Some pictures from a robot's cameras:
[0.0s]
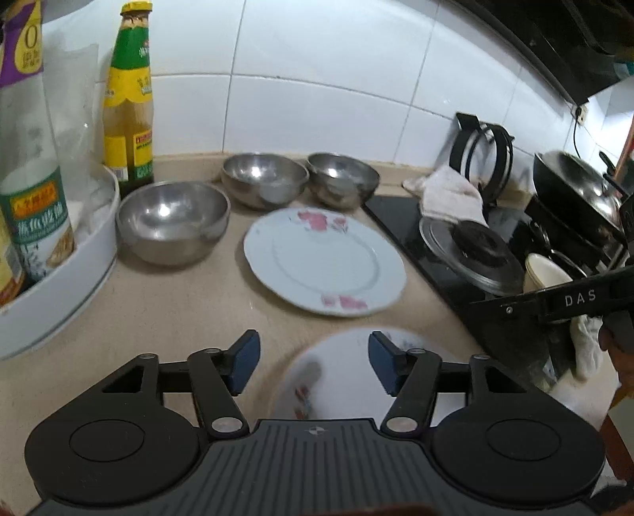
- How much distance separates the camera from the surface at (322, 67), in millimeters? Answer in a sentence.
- The z-distance from the camera to the surface at (322, 67) is 377 millimetres.
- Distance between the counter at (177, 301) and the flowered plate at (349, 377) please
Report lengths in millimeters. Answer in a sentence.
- The straight-line distance between the counter at (177, 301) and the flowered plate at (349, 377) is 157 millimetres.
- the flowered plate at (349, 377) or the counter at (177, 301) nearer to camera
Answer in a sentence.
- Between the flowered plate at (349, 377) and the counter at (177, 301), the lens is nearest to the flowered plate.
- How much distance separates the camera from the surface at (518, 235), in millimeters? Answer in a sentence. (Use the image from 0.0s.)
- The picture puts the surface at (518, 235) at a depth of 543 millimetres.
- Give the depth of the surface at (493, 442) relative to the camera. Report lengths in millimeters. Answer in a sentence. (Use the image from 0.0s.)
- The surface at (493, 442) is at a depth of 46 millimetres.
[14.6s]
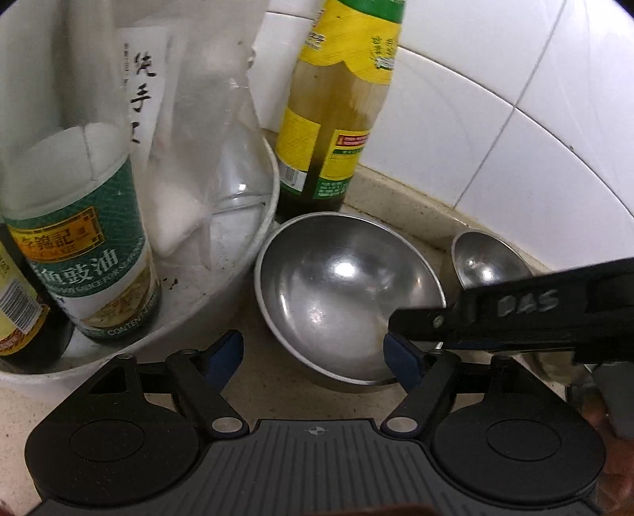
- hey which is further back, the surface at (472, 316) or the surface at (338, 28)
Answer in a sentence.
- Comparing the surface at (472, 316) with the surface at (338, 28), the object at greater depth is the surface at (338, 28).
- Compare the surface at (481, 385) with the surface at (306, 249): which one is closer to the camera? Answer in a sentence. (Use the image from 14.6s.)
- From the camera's viewpoint, the closer of the surface at (481, 385) and the surface at (306, 249) is the surface at (481, 385).
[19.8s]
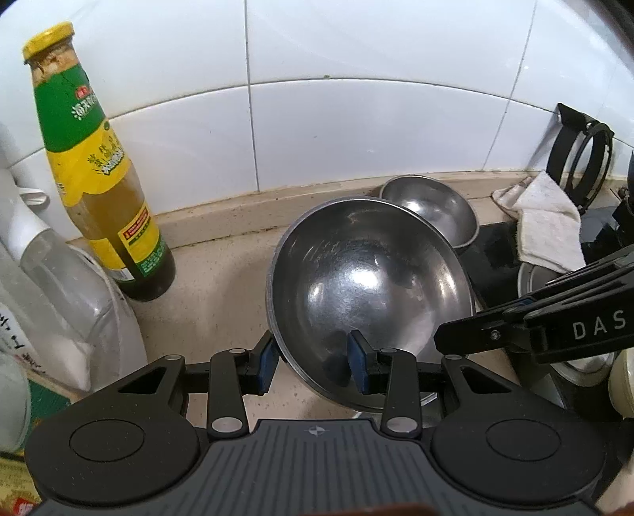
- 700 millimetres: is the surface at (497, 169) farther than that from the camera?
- nope
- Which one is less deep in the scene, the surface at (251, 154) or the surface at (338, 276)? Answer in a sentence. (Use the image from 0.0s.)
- Comparing the surface at (251, 154) and the surface at (338, 276), the smaller distance from the camera belongs to the surface at (338, 276).
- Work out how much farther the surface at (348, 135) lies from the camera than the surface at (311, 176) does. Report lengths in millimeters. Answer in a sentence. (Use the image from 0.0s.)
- Seen from the camera, the surface at (348, 135) lies further off than the surface at (311, 176) by about 83 millimetres.
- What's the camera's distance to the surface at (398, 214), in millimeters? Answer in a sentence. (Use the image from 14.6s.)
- From the lens, the surface at (398, 214) is about 298 millimetres away.
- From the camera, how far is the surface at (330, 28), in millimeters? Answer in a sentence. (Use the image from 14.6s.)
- From where the picture was taken, the surface at (330, 28) is about 151 millimetres away.
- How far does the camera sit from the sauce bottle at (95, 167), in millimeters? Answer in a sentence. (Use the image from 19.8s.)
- The estimated depth of the sauce bottle at (95, 167) from the camera is 153 millimetres.
